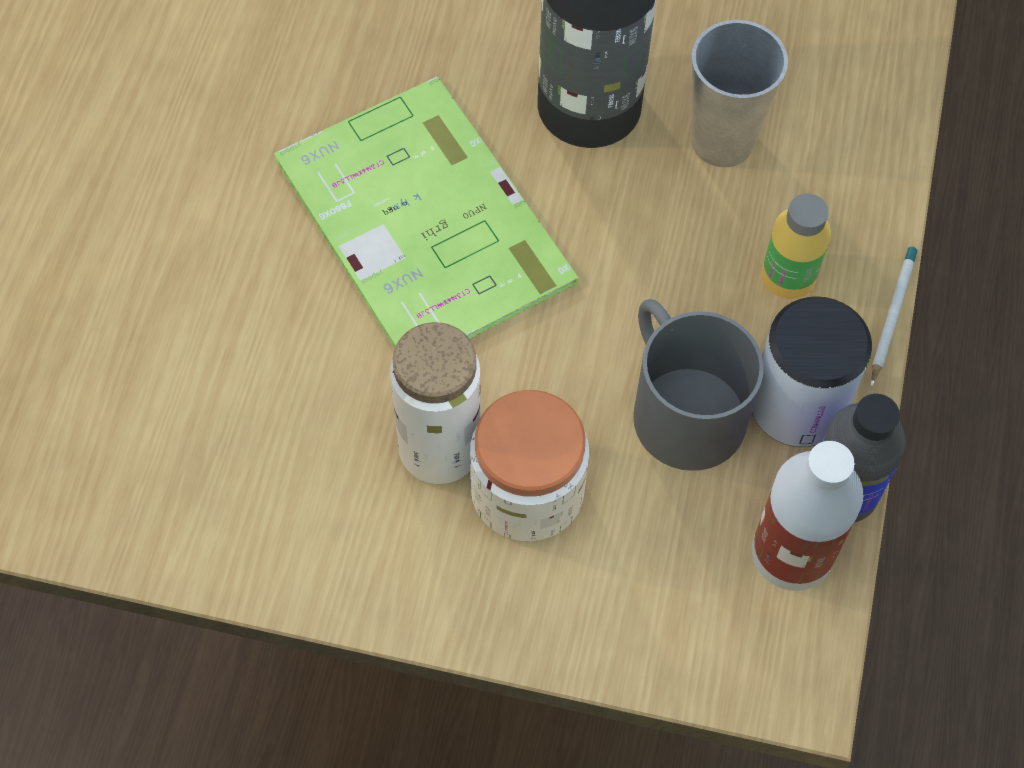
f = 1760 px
Estimate depth: the bottle at (797, 247). Report lengths in feet. Format: JSON
=> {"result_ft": 4.4}
Along the viewing direction, how far away is the mug at (695, 382) in feet? Format: JSON
=> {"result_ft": 4.5}
Compute the depth of the spot at (205, 414) in camera coordinates. Report lengths in feet. Format: JSON
=> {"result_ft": 4.4}
How far is the mug at (695, 382) from the spot at (251, 734) in feet? Format: JSON
=> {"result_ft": 3.2}
Could you estimate how far the cup at (739, 71) is from the camera in feet? Format: JSON
=> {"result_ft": 4.7}
I'd like the distance from the camera to the spot at (440, 46). Report lengths in feet. Format: JSON
=> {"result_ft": 4.9}
How far does the spot at (430, 127) lie from the point of view of this shot in feet? Format: JSON
=> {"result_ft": 4.8}
